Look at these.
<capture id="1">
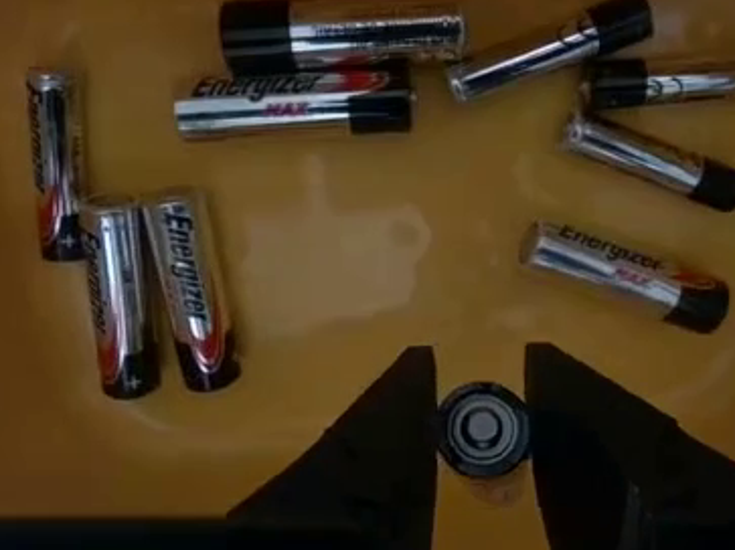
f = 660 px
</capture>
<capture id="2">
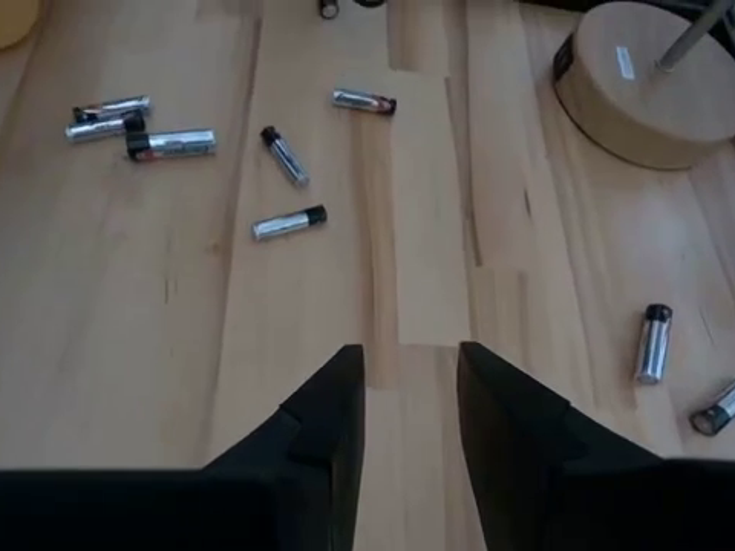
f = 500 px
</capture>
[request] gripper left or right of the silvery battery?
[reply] left
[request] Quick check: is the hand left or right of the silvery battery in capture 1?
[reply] right
